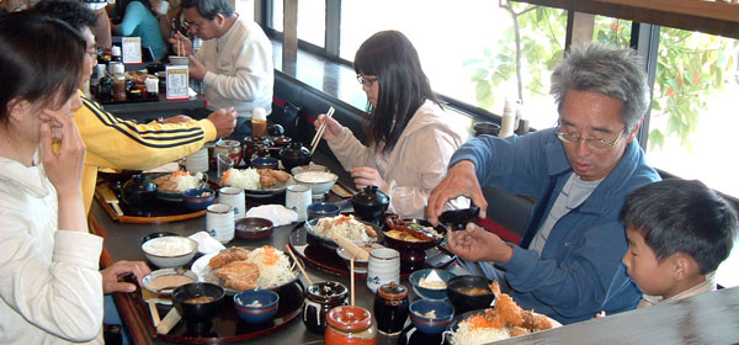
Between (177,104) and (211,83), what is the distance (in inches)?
10.9

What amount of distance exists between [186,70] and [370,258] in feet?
9.36

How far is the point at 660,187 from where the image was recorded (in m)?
1.75

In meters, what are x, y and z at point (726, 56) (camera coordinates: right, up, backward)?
(1.45, 0.47, -2.78)

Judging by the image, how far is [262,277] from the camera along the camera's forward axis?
6.36 feet

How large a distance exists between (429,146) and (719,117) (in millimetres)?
1223

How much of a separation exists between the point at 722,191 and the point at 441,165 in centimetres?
118

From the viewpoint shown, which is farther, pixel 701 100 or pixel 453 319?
pixel 701 100

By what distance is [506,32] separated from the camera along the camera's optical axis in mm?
3992

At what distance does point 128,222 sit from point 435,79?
2.87m

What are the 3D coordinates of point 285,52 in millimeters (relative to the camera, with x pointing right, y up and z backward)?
(-754, 1073, -6094)

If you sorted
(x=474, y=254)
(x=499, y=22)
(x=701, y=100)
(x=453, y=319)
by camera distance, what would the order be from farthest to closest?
(x=499, y=22) → (x=701, y=100) → (x=474, y=254) → (x=453, y=319)

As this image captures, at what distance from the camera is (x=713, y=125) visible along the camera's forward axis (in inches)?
114

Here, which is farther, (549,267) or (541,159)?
(541,159)

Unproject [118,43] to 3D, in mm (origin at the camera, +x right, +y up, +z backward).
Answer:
(-2014, 1034, -5480)

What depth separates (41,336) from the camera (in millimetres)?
1751

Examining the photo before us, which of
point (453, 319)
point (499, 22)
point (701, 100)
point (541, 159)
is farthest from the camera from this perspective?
point (499, 22)

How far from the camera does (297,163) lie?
3.10 meters

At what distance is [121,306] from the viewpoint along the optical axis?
1937 mm

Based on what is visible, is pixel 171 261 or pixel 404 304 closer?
pixel 404 304

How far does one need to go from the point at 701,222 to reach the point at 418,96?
1.51 meters

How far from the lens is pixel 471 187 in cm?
220

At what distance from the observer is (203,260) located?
6.80 ft
